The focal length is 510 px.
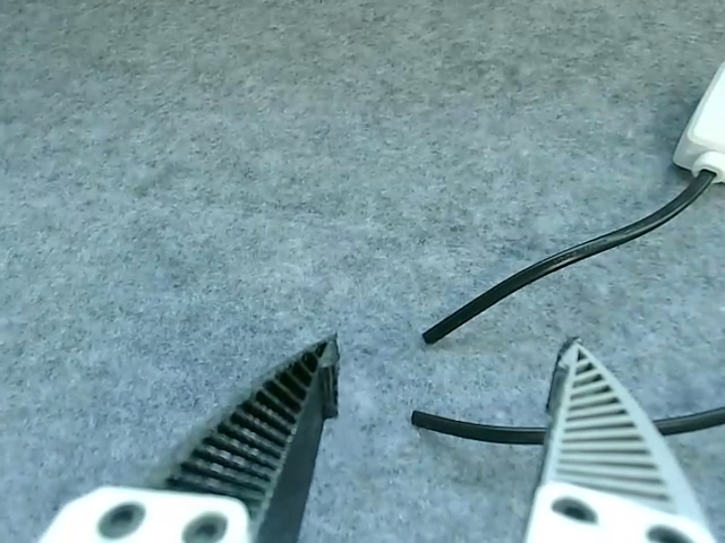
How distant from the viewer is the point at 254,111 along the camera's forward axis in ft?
0.909

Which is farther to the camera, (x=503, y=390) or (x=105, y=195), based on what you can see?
(x=105, y=195)

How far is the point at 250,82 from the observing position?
29.1cm

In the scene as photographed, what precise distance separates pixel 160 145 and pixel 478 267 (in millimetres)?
178

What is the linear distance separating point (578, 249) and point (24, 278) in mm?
240

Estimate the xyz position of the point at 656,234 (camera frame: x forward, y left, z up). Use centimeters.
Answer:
(21.0, -12.1, 1.6)

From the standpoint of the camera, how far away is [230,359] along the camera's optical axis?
0.665ft

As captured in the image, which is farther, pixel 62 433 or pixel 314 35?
pixel 314 35

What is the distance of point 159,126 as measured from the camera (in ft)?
0.915

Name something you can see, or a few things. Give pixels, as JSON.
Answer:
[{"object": "black cable", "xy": [564, 259]}]

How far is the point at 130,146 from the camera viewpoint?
0.273 metres

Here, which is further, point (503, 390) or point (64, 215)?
point (64, 215)

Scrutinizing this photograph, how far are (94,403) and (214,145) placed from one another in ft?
0.452

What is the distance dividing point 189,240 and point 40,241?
0.075 metres

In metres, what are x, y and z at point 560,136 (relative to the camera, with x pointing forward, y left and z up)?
(0.244, -0.094, 0.066)

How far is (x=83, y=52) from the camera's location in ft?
1.064

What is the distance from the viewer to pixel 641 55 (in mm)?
266

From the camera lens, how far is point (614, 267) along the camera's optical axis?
205mm
